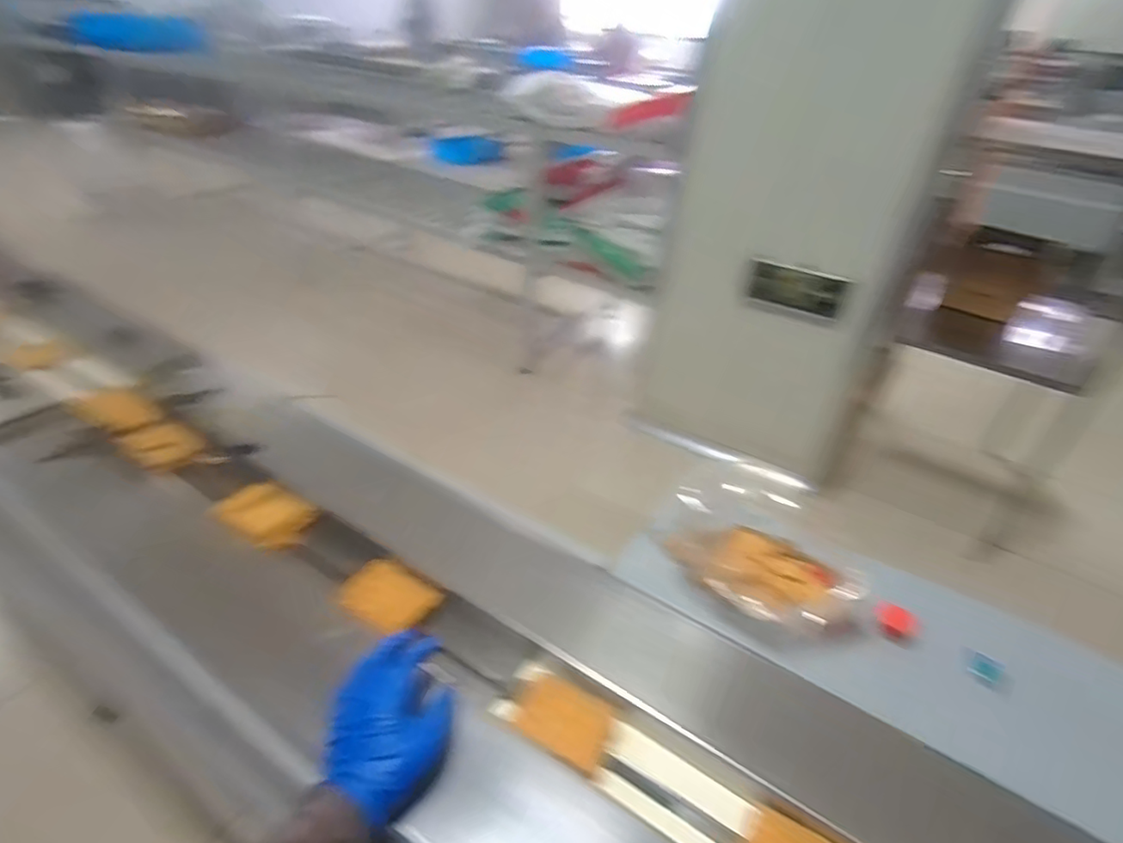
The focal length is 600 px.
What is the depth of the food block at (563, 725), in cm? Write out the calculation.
Endpoints: (521, 691), (607, 746)
Real size: about 9.8 cm
Size in the image = sqrt((607 - 521)^2 + (746 - 691)^2) = 102 px
Distance = focal length * real size / size in the image = 600 * 9.8 / 102 = 57.6 cm
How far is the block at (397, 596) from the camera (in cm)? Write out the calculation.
Endpoints: (353, 574), (423, 619)
Real size: about 9.4 cm
Size in the image = sqrt((423 - 353)^2 + (619 - 574)^2) = 83 px
Distance = focal length * real size / size in the image = 600 * 9.4 / 83 = 68.0 cm
